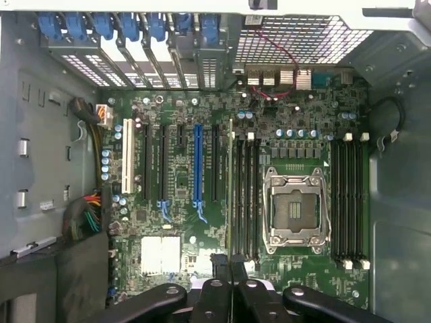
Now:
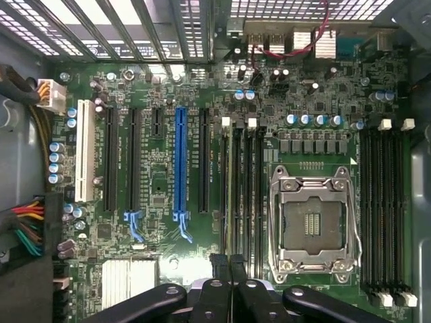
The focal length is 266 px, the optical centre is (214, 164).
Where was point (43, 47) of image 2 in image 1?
[98, 80]
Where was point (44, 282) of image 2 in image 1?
[102, 251]
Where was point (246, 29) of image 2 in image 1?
[246, 68]
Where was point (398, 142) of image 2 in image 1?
[359, 150]
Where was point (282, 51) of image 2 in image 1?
[273, 83]
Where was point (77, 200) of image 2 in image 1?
[123, 192]
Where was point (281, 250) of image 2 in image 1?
[272, 229]
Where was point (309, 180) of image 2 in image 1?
[292, 177]
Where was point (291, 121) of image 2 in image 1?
[279, 134]
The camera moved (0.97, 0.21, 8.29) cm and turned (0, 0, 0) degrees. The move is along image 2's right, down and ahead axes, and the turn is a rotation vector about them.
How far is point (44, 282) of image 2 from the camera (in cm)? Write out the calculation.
In image 1: (102, 251)
Lens distortion: small
Corrected for the turn = (102, 251) rotated by (0, 0, 0) degrees = (102, 251)
Disparity in x = 102 - 44 = 58 px
Pixels from centre = 102 - 214 = -112 px
Depth = (focal length × move right - pixels from centre × move ahead) / disparity = (266 × 0.97 - (-112) × 8.29) / 58 = (258.02 - (-928.48)) / 58 = 1186.5 / 58 = 20.5 cm
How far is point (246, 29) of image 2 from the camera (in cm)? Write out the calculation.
In image 1: (246, 68)
Lens distortion: small
Corrected for the turn = (246, 68) rotated by (0, 0, 0) degrees = (246, 68)
Disparity in y = 68 - 29 = 39 px
Pixels from centre = 68 - 164 = -96 px
Depth = (focal length × move down - pixels from centre × move ahead) / disparity = (266 × 0.21 - (-96) × 8.29) / 39 = (55.86 - (-795.84)) / 39 = 851.7 / 39 = 21.8 cm
